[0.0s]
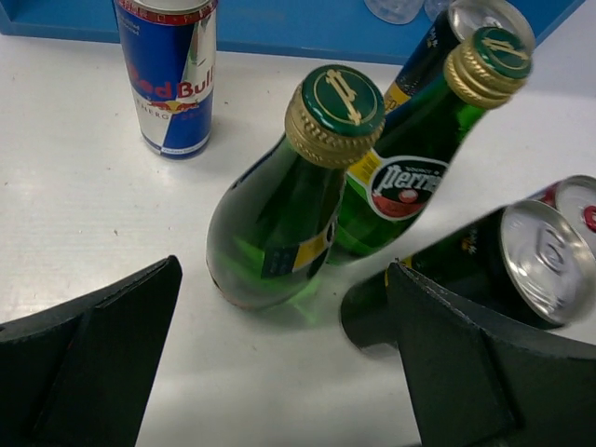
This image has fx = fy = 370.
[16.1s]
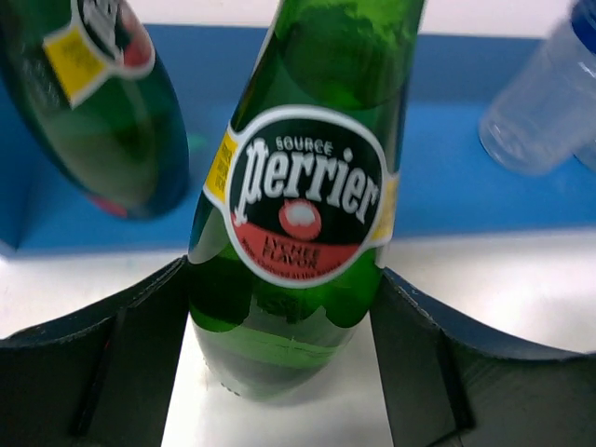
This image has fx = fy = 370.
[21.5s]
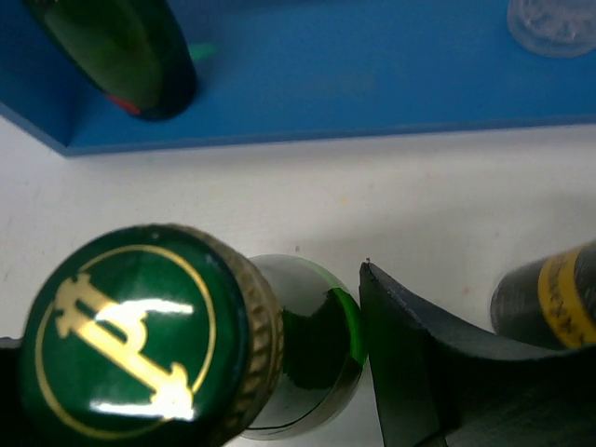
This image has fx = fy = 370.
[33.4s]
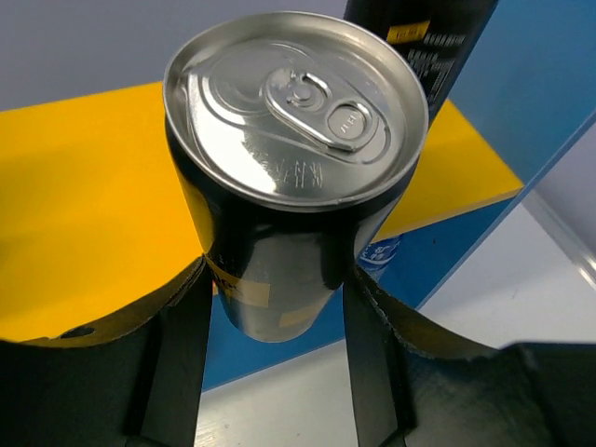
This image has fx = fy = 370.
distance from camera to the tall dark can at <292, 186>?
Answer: Approximately 7 cm.
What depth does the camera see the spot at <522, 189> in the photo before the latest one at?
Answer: About 23 cm from the camera.
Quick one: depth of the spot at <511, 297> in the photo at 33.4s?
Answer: The camera is 52 cm from the spot at <511, 297> in the photo at 33.4s.
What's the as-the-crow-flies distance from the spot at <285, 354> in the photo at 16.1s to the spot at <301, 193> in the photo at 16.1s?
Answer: I get 6 cm.
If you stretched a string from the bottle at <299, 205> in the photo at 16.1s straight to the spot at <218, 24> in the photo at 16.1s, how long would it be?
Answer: Straight line: 29 cm.
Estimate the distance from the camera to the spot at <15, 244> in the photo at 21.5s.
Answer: Maybe 26 cm.
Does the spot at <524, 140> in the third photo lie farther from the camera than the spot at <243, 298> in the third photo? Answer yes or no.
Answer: yes
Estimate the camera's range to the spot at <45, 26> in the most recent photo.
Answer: 38 cm from the camera.
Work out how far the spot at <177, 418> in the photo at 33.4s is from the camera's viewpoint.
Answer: 9 cm from the camera.
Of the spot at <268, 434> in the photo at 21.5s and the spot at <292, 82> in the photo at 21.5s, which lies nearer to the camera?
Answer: The spot at <268, 434> in the photo at 21.5s, I think.
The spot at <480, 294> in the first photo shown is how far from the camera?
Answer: I'd estimate 15 cm.
